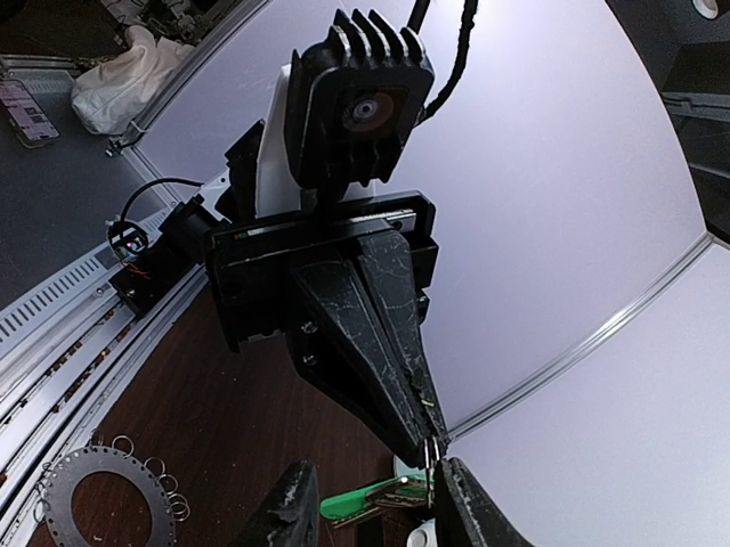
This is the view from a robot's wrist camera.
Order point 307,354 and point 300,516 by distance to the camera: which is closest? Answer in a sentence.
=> Out of point 307,354 and point 300,516, closest to the camera is point 300,516.
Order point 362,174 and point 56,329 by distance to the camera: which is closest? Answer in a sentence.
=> Out of point 362,174 and point 56,329, closest to the camera is point 362,174.
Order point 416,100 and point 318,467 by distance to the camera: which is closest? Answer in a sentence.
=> Out of point 416,100 and point 318,467, closest to the camera is point 416,100.
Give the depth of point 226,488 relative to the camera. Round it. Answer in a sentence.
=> As far as I can tell, point 226,488 is 39 centimetres from the camera.
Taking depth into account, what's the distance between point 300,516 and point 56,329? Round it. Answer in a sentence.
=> distance from point 300,516 to point 56,329 is roughly 42 centimetres
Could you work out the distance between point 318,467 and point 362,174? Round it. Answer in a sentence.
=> The distance of point 318,467 from point 362,174 is about 56 centimetres.
